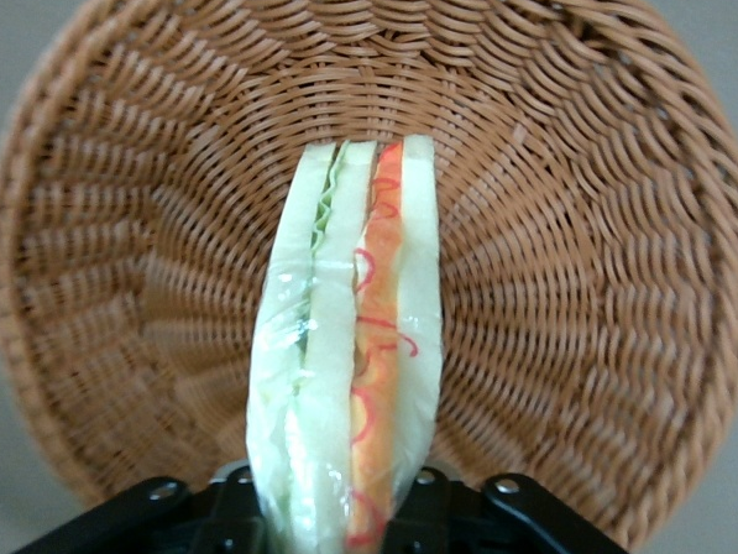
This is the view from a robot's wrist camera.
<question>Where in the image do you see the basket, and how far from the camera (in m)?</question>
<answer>x=574, y=292, 0.211 m</answer>
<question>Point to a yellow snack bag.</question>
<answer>I can't answer that: there isn't a yellow snack bag in the photo.</answer>
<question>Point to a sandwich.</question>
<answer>x=350, y=353</answer>
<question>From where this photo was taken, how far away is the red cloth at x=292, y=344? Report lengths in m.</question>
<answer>No red cloth in view, so I can't say.</answer>
